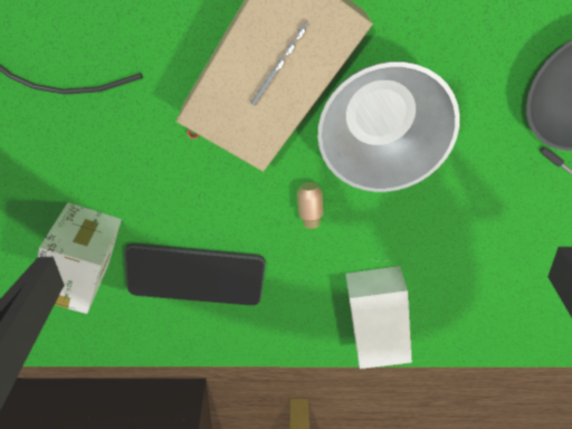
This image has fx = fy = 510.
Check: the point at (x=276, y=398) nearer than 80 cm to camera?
Nope.
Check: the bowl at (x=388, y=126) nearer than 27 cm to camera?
Nope.
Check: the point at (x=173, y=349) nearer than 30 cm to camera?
Nope.
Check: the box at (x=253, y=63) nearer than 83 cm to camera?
Yep.
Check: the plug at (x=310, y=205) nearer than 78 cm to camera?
Yep.
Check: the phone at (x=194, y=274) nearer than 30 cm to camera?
Nope.
